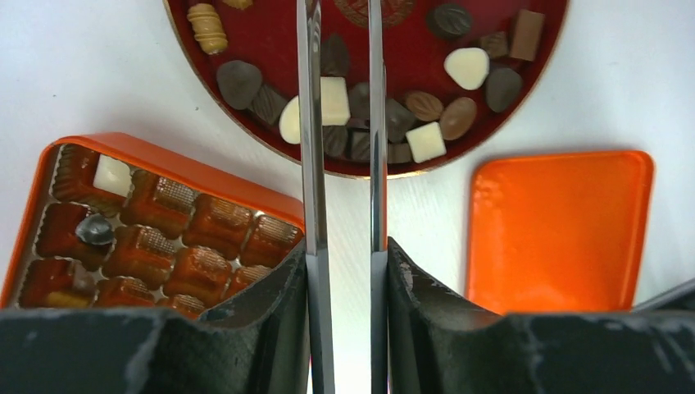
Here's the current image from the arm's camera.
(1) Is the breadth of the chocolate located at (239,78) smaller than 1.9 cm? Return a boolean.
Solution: false
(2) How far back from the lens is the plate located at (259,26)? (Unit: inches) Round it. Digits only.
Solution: 10
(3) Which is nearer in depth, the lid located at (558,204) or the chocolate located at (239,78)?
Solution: chocolate
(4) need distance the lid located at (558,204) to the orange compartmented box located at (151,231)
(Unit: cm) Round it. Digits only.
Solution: 36
